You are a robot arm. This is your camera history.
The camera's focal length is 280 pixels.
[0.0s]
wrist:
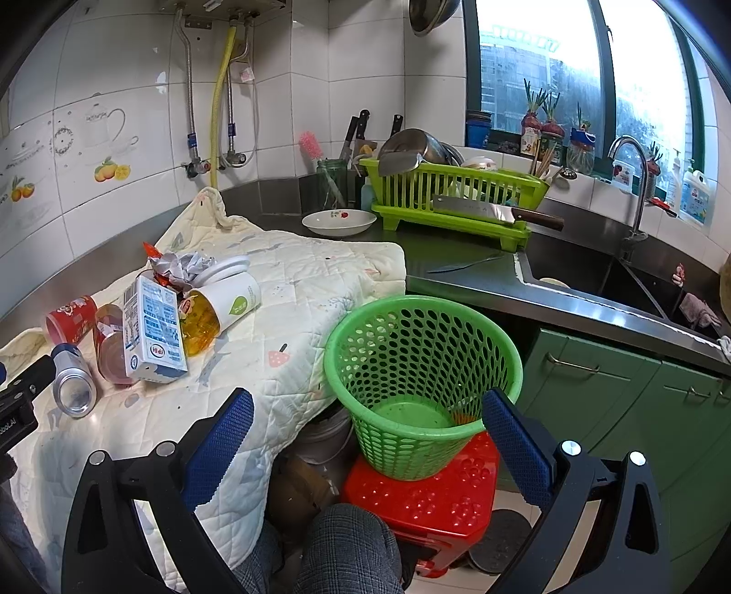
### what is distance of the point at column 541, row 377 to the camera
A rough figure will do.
467 millimeters from the camera.

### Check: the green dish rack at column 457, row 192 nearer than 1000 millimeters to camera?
yes

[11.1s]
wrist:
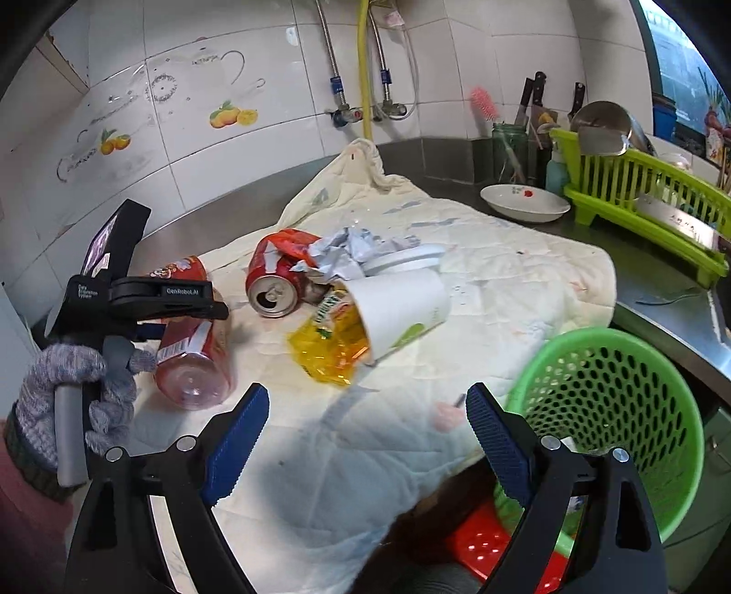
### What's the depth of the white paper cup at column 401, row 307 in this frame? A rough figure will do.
Somewhere near 217 millimeters.

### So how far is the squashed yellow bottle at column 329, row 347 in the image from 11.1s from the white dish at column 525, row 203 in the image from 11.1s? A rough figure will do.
~512 millimeters

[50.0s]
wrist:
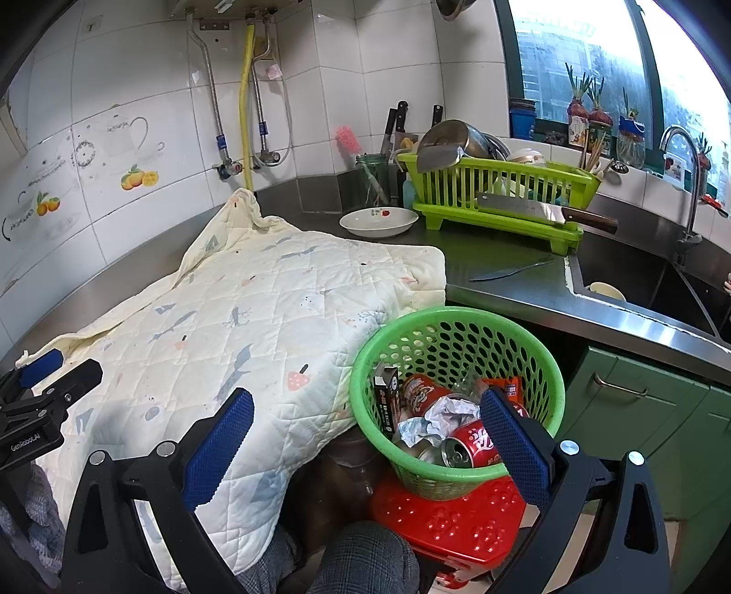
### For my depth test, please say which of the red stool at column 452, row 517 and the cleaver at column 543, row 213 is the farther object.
The cleaver is further away.

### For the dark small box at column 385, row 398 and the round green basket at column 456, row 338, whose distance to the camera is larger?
I think the round green basket.

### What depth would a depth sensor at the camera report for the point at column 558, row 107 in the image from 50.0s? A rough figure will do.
Maybe 526 millimeters.

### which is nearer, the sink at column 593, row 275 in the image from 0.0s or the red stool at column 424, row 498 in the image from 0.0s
The closer one is the red stool.

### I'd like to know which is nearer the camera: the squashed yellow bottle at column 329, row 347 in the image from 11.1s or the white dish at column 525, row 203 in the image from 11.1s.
The squashed yellow bottle, I think.

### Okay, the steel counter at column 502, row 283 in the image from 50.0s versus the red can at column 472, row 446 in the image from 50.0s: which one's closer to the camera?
It's the red can.

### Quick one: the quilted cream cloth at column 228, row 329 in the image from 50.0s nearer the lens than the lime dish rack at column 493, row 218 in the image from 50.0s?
yes

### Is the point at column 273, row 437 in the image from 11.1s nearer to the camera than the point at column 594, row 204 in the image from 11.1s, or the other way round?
Closer: the point at column 273, row 437 in the image from 11.1s

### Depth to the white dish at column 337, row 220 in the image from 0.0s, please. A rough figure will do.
Close to 722 millimeters.

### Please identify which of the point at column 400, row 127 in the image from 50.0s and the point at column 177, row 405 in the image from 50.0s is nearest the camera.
The point at column 177, row 405 in the image from 50.0s is closer.

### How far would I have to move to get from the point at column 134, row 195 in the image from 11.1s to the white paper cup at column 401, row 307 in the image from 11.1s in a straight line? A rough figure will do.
~519 millimeters

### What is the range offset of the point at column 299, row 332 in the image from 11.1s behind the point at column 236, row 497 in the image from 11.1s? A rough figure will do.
Roughly 64 millimeters farther from the camera.

